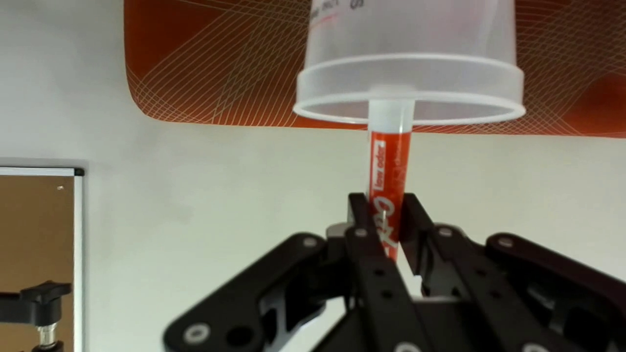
is the spot at (x=482, y=295) more distant from the lens than the marker at (x=390, y=164)
Answer yes or no.
No
Find the depth of the spot at (x=417, y=222).
Approximately 13.7 cm
As seen in the photo, which lies farther from the camera: the spot at (x=346, y=91) or the spot at (x=164, y=26)?
The spot at (x=164, y=26)
distance camera the spot at (x=116, y=133)
Approximately 94.8 cm
Quick one: depth of the spot at (x=329, y=55)?
Approximately 12.2 cm
Give me the range from the camera to the spot at (x=152, y=320).
Approximately 103.0 cm
Now find how far the marker at (x=390, y=164) is from the spot at (x=116, y=133).
Approximately 98.3 cm
